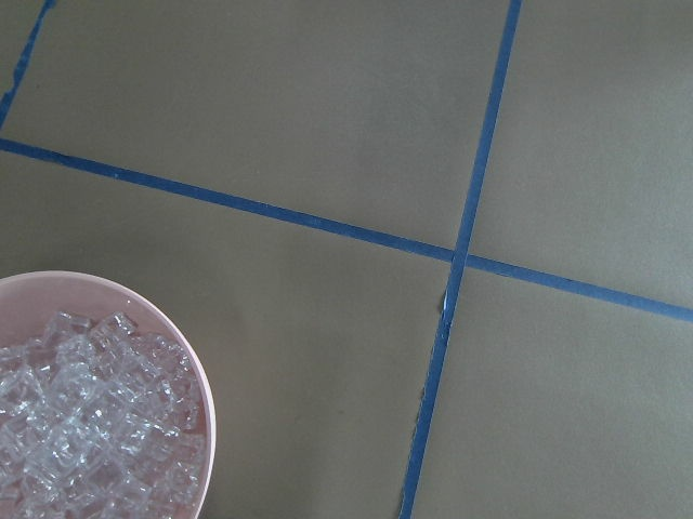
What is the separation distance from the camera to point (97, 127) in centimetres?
42.3

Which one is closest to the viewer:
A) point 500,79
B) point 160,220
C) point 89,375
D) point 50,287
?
point 50,287

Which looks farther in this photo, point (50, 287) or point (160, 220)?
point (160, 220)

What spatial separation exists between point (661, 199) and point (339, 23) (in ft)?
1.033

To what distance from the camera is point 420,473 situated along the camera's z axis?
1.222ft

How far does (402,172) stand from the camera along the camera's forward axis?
419 millimetres

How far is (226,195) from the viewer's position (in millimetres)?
412

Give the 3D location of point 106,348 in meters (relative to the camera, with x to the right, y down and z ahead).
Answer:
(-0.165, 0.062, 0.343)

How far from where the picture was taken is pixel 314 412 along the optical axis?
1.246 ft

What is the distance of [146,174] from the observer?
415 millimetres

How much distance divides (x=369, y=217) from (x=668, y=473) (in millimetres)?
299

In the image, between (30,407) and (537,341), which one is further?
(537,341)

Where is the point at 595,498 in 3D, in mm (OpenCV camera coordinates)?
(184, 180, 371)

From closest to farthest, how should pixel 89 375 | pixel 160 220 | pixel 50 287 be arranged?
pixel 50 287 → pixel 89 375 → pixel 160 220

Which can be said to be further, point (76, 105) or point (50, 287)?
point (76, 105)

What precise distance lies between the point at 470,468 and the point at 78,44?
0.480 m

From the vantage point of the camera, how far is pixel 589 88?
0.437m

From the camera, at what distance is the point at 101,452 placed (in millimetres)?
329

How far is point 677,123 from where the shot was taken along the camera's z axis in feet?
1.418

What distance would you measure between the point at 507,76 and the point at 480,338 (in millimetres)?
230

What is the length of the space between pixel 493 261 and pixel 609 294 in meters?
0.096

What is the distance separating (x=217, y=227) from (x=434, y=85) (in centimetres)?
22.2

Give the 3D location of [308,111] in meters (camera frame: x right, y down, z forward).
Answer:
(-0.034, -0.125, 0.428)
